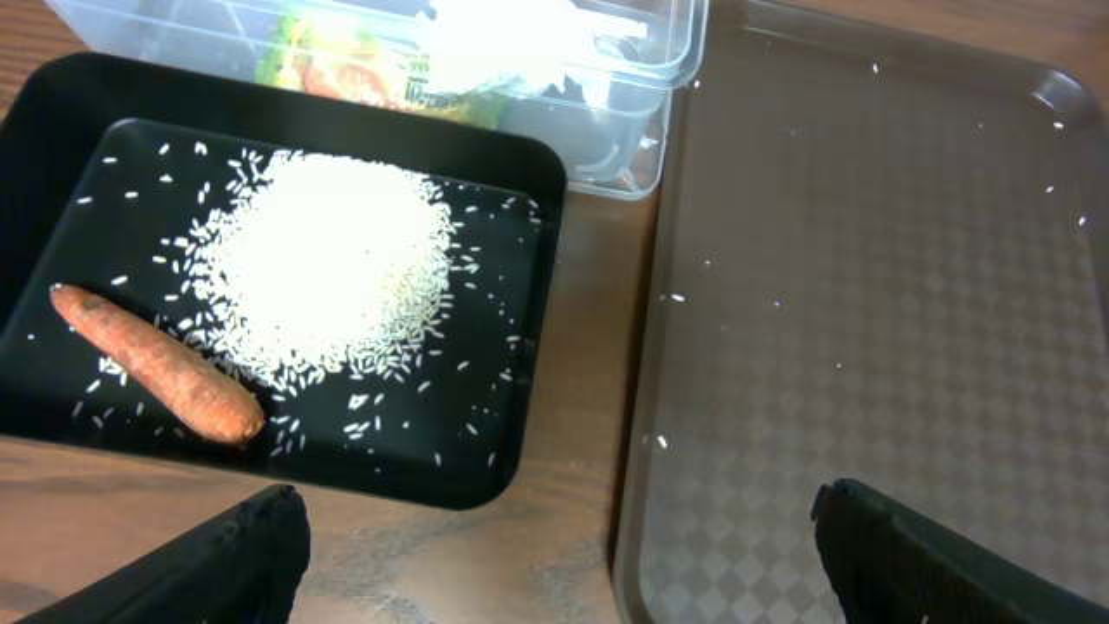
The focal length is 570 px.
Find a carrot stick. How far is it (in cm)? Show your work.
Pixel: (201, 396)
Edge pixels: (139, 380), (172, 340)
Size in pixels = sqrt((172 - 139)**2 + (380 - 340)**2) = 52 px
Actual size ~ 2.2 cm
Depth = focal length * actual size / size in pixels = 570 * 2.2 / 52 = 24.1 cm
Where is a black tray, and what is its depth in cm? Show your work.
Pixel: (101, 106)
Edge pixels: (232, 468), (293, 95)
Size in pixels = sqrt((293 - 232)**2 + (468 - 95)**2) = 378 px
Actual size ~ 19.0 cm
Depth = focal length * actual size / size in pixels = 570 * 19.0 / 378 = 28.7 cm
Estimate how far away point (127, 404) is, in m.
0.27
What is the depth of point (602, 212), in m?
0.33
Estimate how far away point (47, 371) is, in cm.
27.0
